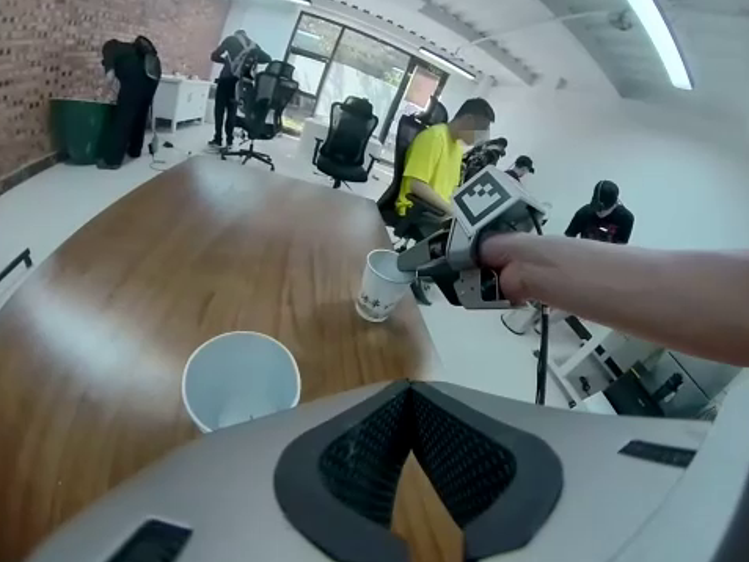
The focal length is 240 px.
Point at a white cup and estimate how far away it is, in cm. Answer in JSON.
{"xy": [382, 288], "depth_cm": 31.5}
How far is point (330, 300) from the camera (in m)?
0.343
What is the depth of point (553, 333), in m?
2.147
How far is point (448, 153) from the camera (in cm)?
130.0
